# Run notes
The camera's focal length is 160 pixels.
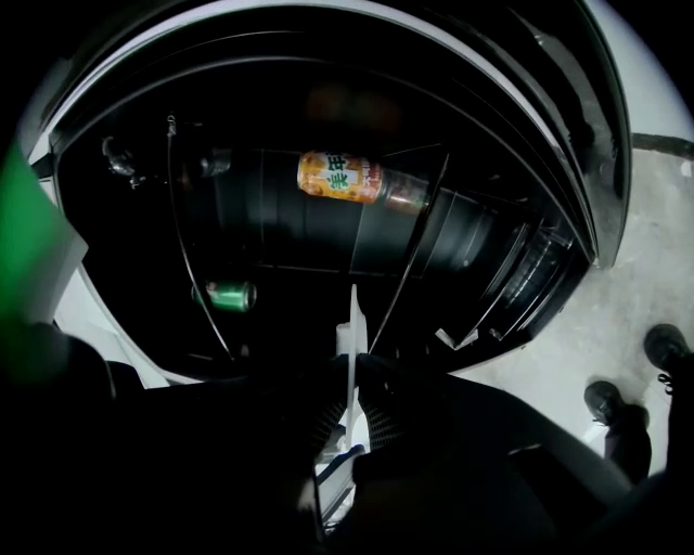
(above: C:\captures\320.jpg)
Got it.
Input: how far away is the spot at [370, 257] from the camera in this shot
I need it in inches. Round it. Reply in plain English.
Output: Roughly 15 inches.
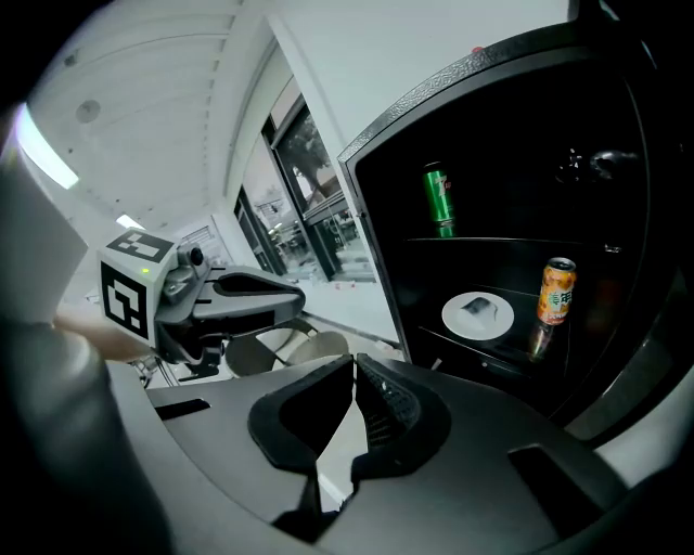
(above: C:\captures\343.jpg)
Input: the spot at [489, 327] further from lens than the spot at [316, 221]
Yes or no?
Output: no
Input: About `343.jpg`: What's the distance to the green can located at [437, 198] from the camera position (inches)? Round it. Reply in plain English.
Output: 11 inches or so.
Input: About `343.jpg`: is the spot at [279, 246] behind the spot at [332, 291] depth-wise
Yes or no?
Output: yes
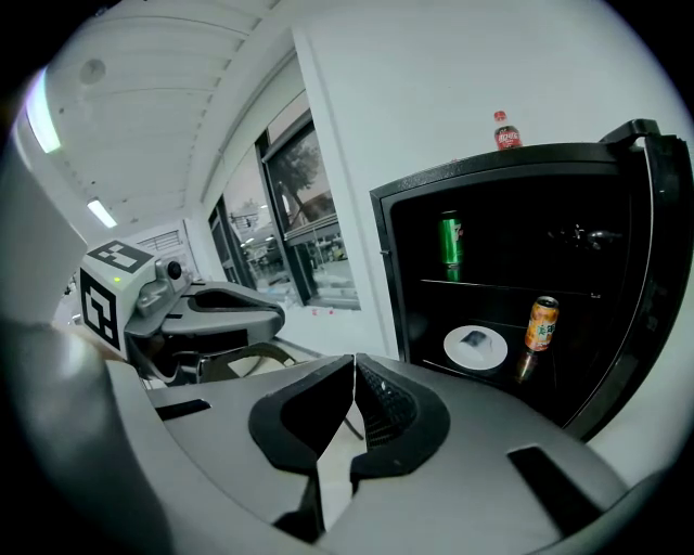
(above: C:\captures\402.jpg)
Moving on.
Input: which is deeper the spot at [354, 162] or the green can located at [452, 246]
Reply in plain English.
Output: the spot at [354, 162]
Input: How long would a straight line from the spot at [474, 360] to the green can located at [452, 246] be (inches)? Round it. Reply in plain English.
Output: That's roughly 10 inches.
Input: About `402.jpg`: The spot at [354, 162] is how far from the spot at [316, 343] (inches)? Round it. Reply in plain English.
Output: About 54 inches.
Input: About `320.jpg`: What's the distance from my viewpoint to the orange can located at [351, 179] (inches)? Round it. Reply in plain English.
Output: About 7 inches.
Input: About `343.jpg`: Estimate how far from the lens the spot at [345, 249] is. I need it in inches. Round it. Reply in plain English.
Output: The depth is 60 inches.
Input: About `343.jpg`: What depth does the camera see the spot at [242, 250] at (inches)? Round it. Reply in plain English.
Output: I'd say 130 inches.
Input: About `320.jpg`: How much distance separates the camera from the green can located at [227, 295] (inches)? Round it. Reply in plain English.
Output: I'd estimate 10 inches.
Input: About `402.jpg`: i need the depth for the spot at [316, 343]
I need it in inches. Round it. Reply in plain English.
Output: It's roughly 55 inches from the lens.
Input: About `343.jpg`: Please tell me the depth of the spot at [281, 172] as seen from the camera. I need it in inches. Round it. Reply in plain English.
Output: Maybe 52 inches.
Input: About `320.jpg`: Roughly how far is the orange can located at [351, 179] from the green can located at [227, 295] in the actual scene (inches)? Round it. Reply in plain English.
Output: Straight line: 11 inches.
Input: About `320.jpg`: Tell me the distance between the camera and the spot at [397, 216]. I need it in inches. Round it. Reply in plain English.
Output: 13 inches or so.
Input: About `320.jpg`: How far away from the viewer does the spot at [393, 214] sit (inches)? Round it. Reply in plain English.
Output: Estimated at 13 inches.
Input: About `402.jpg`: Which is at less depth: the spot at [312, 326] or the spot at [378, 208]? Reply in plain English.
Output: The spot at [378, 208] is in front.
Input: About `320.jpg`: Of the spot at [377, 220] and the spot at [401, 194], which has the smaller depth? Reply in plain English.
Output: Going with the spot at [401, 194].
